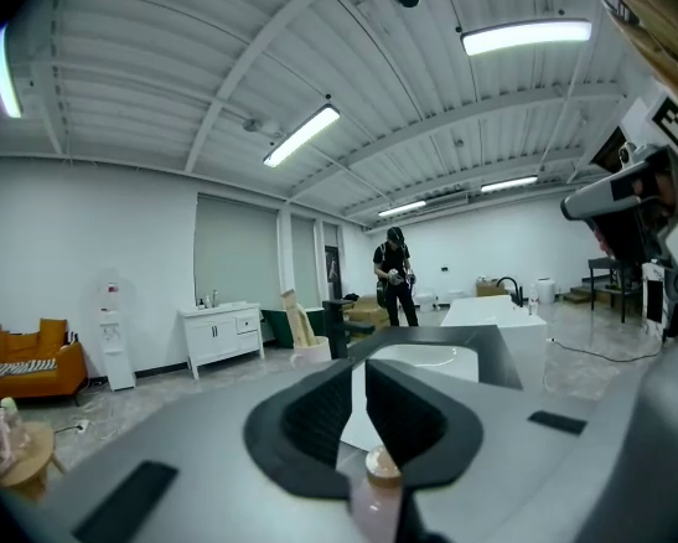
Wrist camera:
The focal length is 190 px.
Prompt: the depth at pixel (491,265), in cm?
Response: About 361.6 cm.

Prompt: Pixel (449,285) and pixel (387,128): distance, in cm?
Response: It's about 378.3 cm.

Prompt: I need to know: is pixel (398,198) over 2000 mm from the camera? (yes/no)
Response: yes

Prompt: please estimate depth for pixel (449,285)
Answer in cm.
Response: Roughly 418.1 cm.

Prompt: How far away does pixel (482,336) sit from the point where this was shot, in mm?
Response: About 492 mm from the camera.

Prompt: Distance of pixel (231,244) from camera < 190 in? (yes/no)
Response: yes

